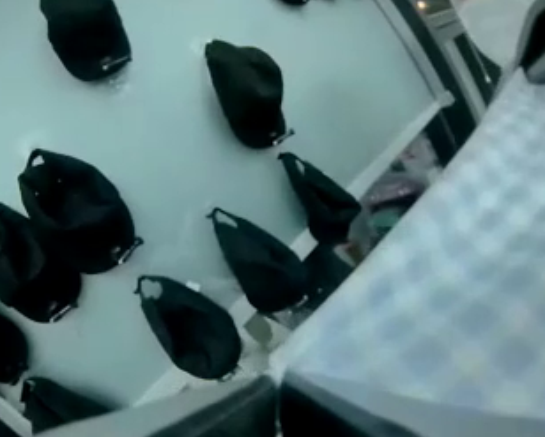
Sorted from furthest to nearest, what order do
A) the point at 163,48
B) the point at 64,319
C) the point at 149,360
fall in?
the point at 163,48 > the point at 149,360 > the point at 64,319

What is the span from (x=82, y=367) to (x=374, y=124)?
3.122ft

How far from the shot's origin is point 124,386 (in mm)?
424

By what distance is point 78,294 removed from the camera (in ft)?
1.328

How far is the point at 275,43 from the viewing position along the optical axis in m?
0.639

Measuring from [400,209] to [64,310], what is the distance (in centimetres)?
107.8

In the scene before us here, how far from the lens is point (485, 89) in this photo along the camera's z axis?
1181mm

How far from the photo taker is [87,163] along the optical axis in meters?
0.401

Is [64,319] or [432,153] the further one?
[432,153]

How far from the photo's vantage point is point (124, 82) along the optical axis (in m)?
0.475

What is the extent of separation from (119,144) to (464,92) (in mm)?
1189

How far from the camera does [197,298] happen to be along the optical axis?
1.552 ft

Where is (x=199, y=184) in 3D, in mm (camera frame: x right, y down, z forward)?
(-148, -69, 529)

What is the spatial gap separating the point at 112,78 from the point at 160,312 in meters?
0.468

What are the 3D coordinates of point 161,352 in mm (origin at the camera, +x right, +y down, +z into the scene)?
(-219, 263, 465)

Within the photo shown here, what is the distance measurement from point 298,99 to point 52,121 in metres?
0.548

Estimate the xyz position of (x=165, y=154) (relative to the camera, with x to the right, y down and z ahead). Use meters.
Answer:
(-0.210, -0.128, 0.504)

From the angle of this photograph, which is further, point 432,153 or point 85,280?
point 432,153

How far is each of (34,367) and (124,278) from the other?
25.3cm

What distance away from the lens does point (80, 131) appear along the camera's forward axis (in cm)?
43.5

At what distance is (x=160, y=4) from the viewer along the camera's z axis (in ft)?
1.683

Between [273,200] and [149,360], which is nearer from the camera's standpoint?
[149,360]

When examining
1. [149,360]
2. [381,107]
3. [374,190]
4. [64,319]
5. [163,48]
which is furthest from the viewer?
[374,190]
